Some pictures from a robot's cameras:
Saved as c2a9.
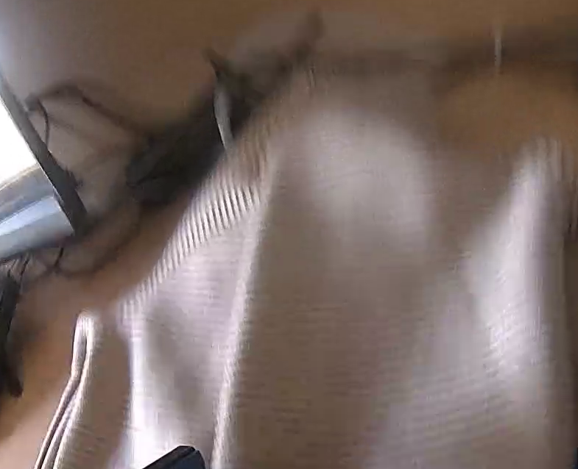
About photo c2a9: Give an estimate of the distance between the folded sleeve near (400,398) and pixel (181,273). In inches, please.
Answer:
5.6 inches.
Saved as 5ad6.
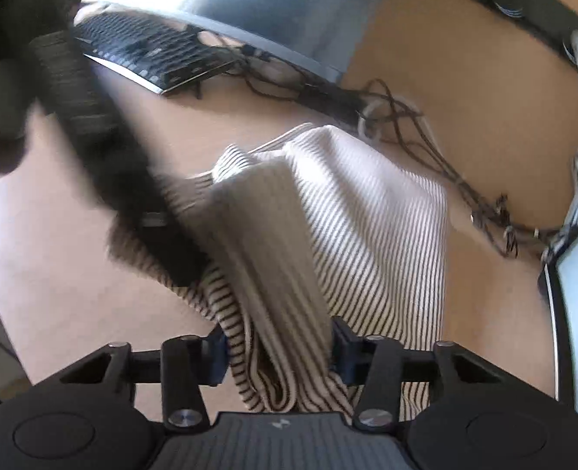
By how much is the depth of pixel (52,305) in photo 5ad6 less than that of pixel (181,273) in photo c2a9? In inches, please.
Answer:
4.9 inches.
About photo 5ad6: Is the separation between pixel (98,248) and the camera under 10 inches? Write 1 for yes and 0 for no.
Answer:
1
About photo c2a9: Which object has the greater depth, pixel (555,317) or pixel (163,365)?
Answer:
Pixel (163,365).
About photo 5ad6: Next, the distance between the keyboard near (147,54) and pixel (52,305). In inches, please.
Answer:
15.7 inches.
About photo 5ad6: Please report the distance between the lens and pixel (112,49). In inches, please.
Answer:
15.3 inches.
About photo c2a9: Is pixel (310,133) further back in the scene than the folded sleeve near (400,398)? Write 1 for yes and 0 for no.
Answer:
1
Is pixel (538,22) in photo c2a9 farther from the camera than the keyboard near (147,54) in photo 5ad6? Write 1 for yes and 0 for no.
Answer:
0
